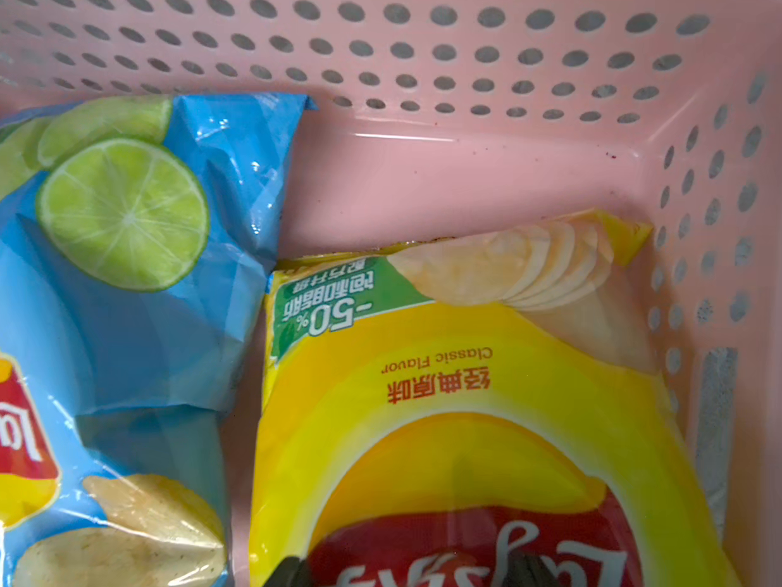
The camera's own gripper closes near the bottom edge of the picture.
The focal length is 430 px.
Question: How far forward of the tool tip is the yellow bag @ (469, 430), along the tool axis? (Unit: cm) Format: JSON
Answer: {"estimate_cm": 2.3}

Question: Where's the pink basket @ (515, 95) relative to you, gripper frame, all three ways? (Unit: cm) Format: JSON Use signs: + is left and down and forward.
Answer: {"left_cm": -4.2, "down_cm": -9.2, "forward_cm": 12.3}

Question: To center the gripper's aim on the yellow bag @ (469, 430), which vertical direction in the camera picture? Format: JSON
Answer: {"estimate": "up"}

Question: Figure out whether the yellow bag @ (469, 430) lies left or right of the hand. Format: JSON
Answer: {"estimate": "right"}

